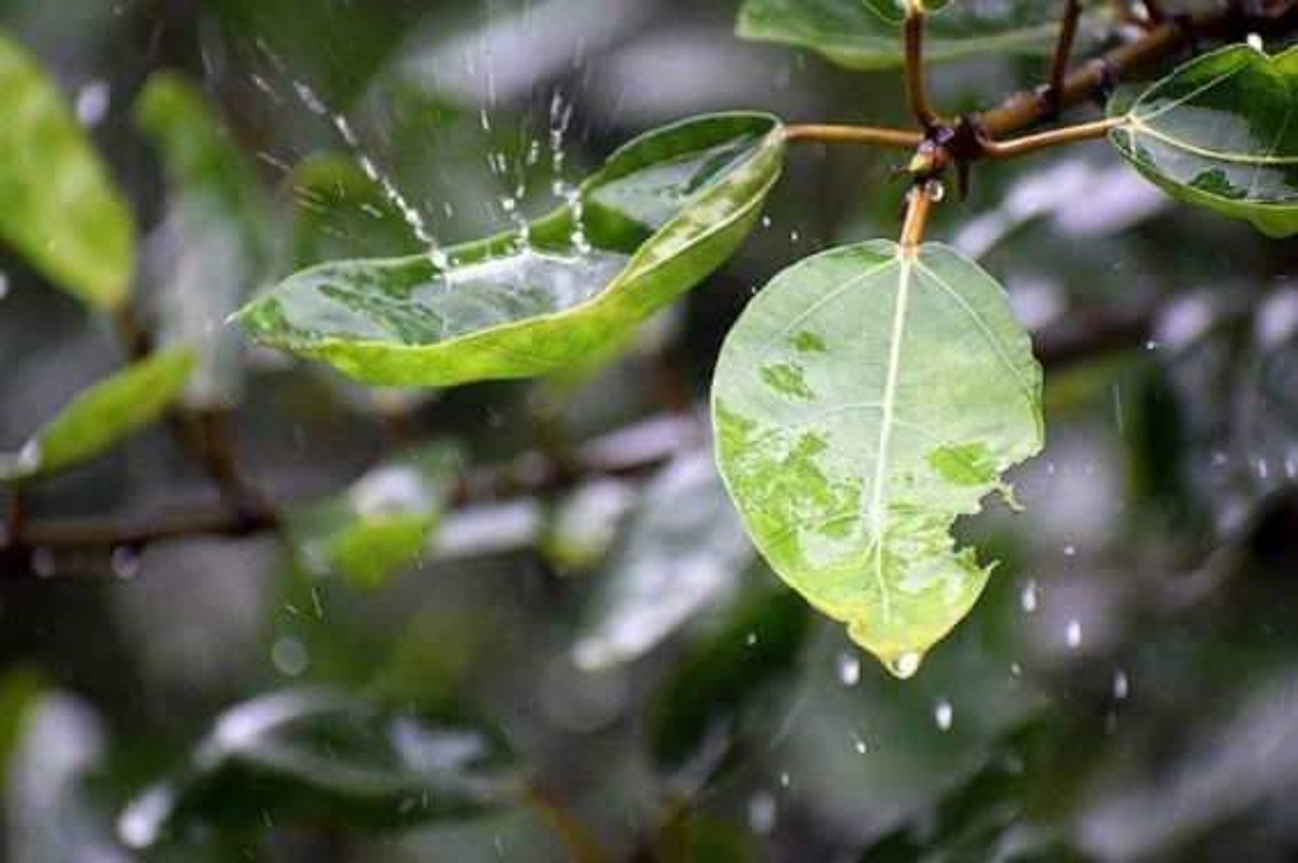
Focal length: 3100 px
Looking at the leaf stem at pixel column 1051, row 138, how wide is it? Around 2mm, I'd say.
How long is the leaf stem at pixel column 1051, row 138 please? Somewhere around 25mm.
